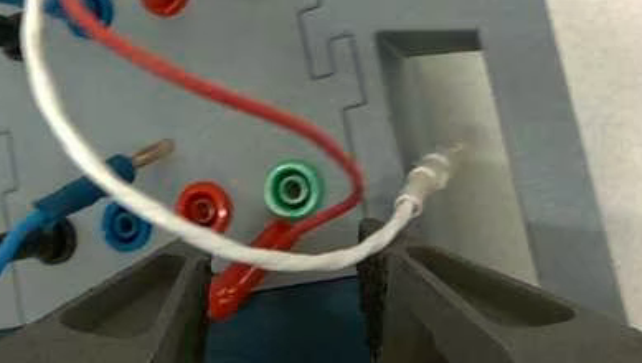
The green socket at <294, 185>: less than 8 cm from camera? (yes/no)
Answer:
No.
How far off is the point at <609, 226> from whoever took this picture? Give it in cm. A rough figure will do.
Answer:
That's 23 cm.
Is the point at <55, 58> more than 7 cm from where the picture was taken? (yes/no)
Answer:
Yes.
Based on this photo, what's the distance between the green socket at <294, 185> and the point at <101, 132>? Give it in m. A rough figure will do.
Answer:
Best guess: 0.05 m.
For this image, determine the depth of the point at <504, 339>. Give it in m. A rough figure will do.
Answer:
Somewhere near 0.09 m.
